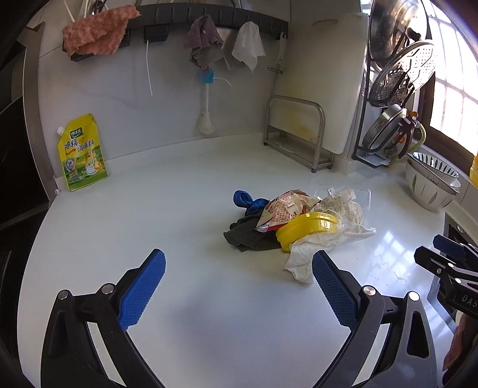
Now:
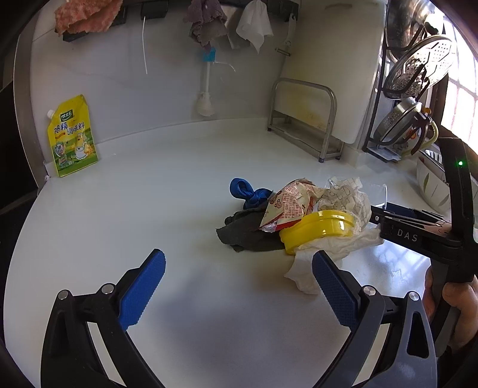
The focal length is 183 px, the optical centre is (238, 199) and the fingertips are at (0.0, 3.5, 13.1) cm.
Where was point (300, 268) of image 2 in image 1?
[296, 260]
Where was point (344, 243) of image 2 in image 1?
[330, 237]
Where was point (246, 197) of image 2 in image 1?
[247, 206]
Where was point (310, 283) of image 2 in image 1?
[304, 273]
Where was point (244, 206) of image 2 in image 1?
[246, 213]
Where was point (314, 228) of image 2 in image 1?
[303, 227]
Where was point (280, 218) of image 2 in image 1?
[271, 221]
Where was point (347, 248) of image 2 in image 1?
[334, 241]
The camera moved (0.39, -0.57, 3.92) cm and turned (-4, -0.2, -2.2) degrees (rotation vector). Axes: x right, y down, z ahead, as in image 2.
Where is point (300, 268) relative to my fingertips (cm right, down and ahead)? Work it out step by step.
Match in image 1: (296, 260)
Lens distortion: small
With the camera's turn undone = (296, 260) rotated by (4, 0.2, 2.2) degrees = (293, 248)
Parallax in y = 248 − 268 = -20 px
Pixels from centre = 248 − 199 = 49 px
Depth = (focal length × move down − pixels from centre × move ahead) ÷ parallax = (183 × (-0.57) − 49 × 3.92) ÷ (-20) = (-104.31 − 192.08) ÷ (-20) = -296.39 ÷ (-20) = 14.8 cm
Right of the camera ≈ 5.5 cm
Down from the camera ≈ 6.1 cm
Offset = (right, down, depth) − fingertips = (5.5, 6.1, 14.8) − (0.0, 3.5, 13.1) = (5.5, 2.6, 1.7) cm
Between the fingers? no
